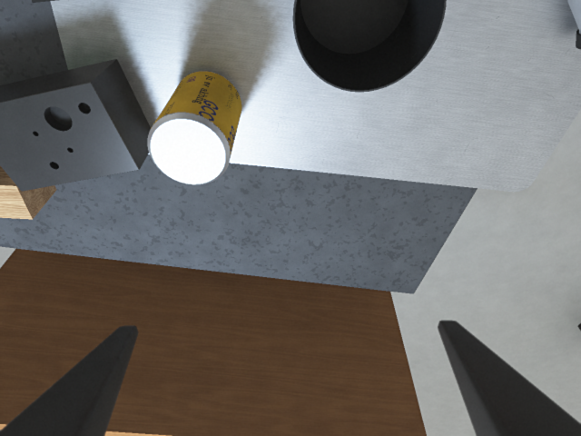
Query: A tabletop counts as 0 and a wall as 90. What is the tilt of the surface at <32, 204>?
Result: around 89°
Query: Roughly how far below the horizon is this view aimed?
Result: around 50°
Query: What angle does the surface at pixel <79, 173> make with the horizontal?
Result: around 0°
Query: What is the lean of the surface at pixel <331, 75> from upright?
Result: around 3°
